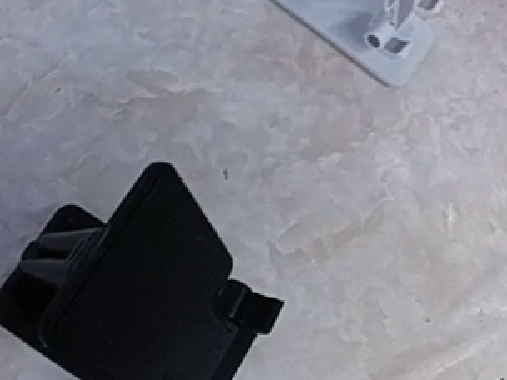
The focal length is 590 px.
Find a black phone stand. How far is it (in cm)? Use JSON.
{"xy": [130, 302], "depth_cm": 17.9}
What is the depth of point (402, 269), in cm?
31.2
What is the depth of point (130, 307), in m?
0.178
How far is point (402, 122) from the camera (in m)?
0.357
